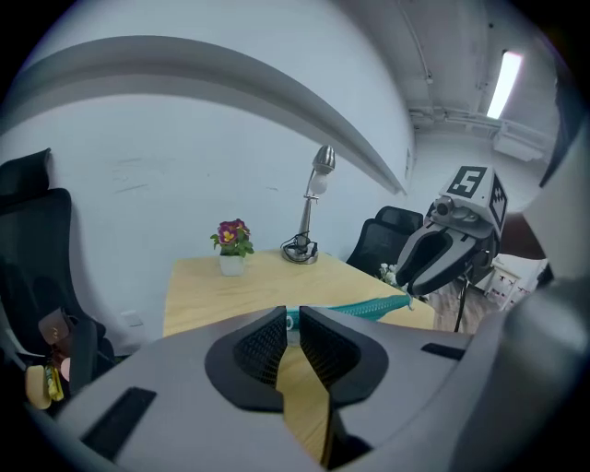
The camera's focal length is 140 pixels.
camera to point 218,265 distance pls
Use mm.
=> ~413 millimetres
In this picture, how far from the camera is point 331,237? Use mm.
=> ~1238 millimetres
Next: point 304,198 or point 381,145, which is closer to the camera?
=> point 304,198
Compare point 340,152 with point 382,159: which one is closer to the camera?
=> point 340,152
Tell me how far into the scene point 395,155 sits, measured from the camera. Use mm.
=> ~1489 millimetres
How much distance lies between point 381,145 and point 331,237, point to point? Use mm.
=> ~1079 millimetres
